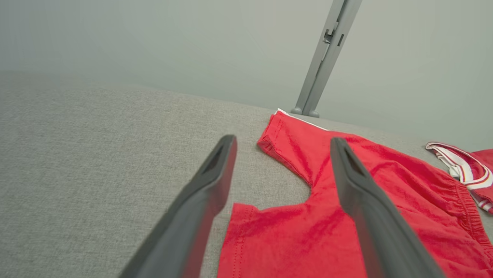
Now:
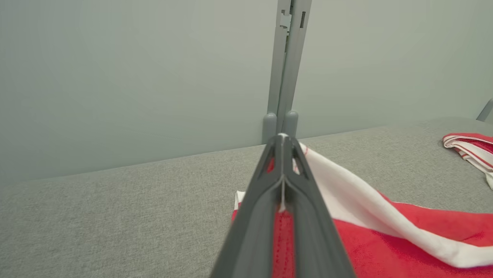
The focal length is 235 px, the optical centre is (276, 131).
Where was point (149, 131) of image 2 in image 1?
[205, 94]
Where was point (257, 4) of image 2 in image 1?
[309, 20]
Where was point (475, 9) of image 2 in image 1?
[492, 65]
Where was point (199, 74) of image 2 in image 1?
[254, 60]
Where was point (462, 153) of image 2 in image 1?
[437, 154]
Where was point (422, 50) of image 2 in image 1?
[437, 89]
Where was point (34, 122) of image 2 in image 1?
[132, 63]
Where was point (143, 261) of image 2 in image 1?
[212, 128]
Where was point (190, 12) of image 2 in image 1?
[262, 15]
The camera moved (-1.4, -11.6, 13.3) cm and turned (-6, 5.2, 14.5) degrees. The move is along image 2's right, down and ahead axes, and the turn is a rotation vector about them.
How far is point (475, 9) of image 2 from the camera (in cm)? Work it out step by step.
Match in image 1: (492, 65)
Lens distortion: too large to triangulate
Depth by eye ≈ 68.9 cm
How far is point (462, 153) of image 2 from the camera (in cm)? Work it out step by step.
Match in image 1: (437, 154)
Lens distortion: small
Without the rotation = (437, 154) rotated by (6, -5.2, -14.5) degrees = (406, 93)
Parallax in y = 93 − 153 = -60 px
Pixels from centre = 93 − 131 = -38 px
Depth = (focal length × move down − pixels from centre × move ahead) ÷ parallax = (235 × (-11.6) − (-38) × 13.3) ÷ (-60) = (-2726 − (-505.4)) ÷ (-60) = -2220.6 ÷ (-60) = 37.0 cm
